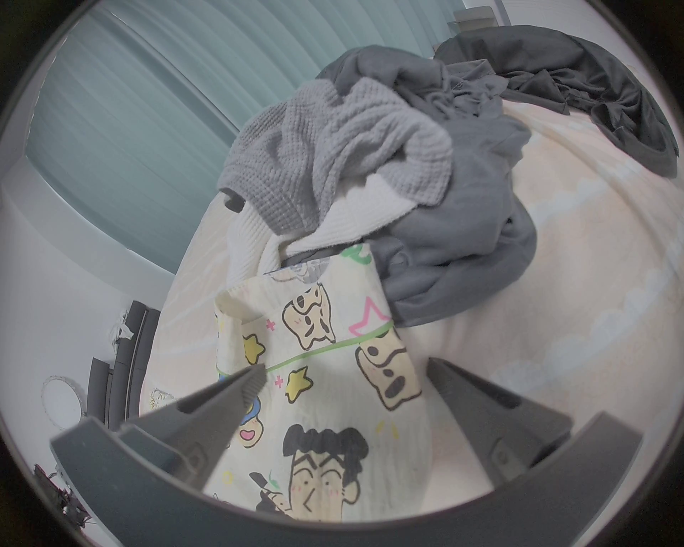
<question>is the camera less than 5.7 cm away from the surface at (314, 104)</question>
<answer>No</answer>
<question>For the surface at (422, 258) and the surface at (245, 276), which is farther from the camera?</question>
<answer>The surface at (245, 276)</answer>
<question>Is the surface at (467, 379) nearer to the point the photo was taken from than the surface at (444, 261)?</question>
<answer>Yes</answer>
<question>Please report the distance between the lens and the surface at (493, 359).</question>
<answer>6.3 cm</answer>
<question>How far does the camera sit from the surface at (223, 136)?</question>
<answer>83.8 cm</answer>
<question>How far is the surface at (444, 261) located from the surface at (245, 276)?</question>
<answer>13.7 cm</answer>
